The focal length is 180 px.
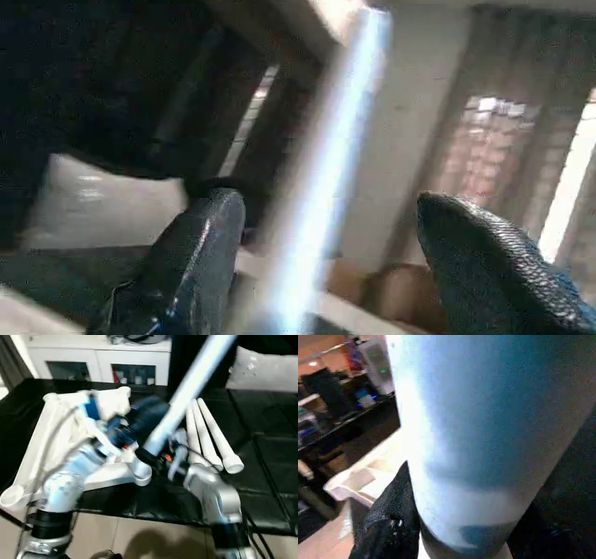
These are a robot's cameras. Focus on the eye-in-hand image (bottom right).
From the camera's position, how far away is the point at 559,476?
8.74 inches

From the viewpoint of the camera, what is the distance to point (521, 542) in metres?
0.073

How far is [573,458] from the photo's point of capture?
236 mm

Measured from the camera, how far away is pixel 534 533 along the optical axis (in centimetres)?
6.8
